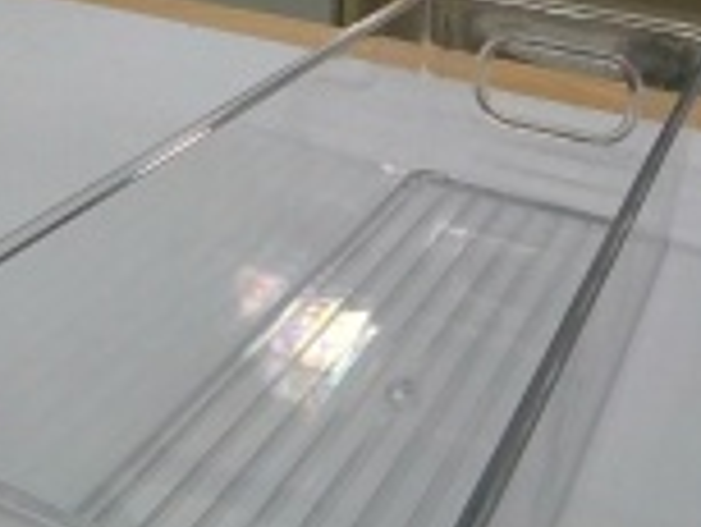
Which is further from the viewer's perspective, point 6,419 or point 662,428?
point 662,428

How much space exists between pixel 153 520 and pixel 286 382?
55 millimetres

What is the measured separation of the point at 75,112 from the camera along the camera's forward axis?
40.7cm

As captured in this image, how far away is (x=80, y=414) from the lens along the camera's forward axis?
21.4cm

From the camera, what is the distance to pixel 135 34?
49.2 centimetres

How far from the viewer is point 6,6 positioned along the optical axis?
520 millimetres

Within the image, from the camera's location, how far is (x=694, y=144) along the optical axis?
0.41m

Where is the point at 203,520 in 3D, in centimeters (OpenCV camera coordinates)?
(-3.2, 5.5, 22.1)

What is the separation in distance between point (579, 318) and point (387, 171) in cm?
18.8

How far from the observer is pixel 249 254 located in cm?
26.8

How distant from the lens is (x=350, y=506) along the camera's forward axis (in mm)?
227

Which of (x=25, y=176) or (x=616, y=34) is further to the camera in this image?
(x=25, y=176)

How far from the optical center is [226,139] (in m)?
0.24

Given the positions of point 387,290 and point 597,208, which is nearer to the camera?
point 387,290

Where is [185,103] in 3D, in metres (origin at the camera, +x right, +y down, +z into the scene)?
(-0.070, -0.069, 0.419)

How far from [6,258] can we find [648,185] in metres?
0.13

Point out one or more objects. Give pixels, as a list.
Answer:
- clear tray (387, 309)

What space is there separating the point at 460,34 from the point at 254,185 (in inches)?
4.50
